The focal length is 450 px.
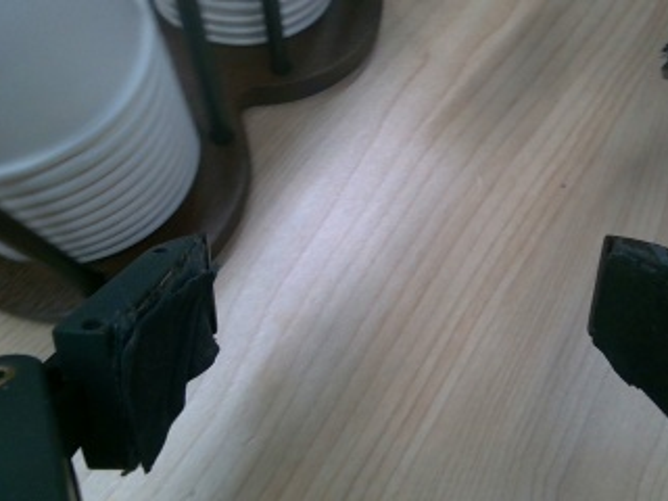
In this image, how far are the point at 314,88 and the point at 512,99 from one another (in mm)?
84

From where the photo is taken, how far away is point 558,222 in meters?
0.17

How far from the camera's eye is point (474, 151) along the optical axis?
17.7cm

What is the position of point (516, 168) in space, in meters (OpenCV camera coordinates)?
(0.072, -0.032, 0.175)

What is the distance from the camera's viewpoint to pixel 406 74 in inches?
7.51

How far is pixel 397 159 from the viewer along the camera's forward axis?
17.4cm

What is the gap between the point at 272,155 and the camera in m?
0.17

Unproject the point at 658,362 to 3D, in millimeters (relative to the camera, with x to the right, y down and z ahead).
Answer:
(56, 19, 75)

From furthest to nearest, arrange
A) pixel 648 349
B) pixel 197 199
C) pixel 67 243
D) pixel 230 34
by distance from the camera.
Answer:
1. pixel 230 34
2. pixel 197 199
3. pixel 67 243
4. pixel 648 349

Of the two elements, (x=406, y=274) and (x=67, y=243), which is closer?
(x=67, y=243)

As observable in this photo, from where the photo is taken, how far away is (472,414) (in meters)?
0.14

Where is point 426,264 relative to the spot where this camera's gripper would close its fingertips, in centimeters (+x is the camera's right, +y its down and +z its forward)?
(1.7, 0.3, 4.7)

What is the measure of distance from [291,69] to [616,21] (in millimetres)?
161

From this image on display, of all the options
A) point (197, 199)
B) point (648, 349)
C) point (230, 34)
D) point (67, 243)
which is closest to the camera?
point (648, 349)

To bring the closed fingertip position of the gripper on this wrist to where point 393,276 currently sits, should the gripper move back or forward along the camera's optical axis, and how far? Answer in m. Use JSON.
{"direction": "forward", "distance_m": 0.044}

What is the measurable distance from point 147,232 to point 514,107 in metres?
0.15

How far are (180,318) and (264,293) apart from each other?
0.237 feet

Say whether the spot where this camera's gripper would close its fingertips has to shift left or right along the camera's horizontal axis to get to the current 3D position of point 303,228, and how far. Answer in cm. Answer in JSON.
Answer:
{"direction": "left", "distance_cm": 2.6}

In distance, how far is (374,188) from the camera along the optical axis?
168 millimetres

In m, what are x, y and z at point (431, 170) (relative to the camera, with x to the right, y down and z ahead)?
(0.037, -0.031, 0.173)

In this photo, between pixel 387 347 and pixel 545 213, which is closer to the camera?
pixel 387 347

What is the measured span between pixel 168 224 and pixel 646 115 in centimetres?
19.8

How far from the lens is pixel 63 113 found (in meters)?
0.10

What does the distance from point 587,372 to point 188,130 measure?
15.1cm

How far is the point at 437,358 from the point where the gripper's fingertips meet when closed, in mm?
51

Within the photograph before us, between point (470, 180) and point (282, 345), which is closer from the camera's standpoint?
point (282, 345)

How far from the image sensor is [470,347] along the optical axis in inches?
5.79
